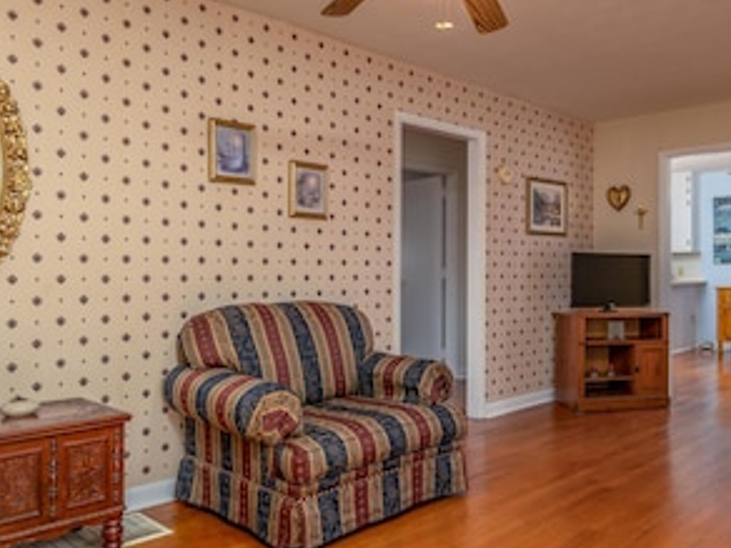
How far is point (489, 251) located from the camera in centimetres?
512

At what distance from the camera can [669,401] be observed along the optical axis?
212 inches

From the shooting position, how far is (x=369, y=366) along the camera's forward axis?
3.65m

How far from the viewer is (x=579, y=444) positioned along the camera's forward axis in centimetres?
421

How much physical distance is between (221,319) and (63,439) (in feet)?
2.88

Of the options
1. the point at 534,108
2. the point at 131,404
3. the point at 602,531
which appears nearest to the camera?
the point at 602,531

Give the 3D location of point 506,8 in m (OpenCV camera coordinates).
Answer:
(0.75, -1.36, 3.48)

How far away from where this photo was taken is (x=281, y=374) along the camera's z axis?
3.40 m

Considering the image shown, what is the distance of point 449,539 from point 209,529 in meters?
1.04

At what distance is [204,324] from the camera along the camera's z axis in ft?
11.2

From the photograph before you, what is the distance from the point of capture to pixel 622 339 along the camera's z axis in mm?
5256

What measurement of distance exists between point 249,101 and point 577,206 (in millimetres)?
3238

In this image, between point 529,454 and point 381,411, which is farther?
point 529,454

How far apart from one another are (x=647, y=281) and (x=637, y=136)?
131 cm

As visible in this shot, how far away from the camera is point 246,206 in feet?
12.5

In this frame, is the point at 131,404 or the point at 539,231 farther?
the point at 539,231

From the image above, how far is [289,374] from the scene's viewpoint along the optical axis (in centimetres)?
343

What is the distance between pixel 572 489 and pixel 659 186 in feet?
10.7

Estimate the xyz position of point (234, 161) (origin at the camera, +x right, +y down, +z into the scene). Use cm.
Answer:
(-64, -59, 376)

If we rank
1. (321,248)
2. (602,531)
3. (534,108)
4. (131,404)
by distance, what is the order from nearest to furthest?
(602,531), (131,404), (321,248), (534,108)

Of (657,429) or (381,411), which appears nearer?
(381,411)

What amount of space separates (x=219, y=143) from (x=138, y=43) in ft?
1.88

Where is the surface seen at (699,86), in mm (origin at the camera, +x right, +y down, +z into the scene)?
(2451, -1373, 4727)
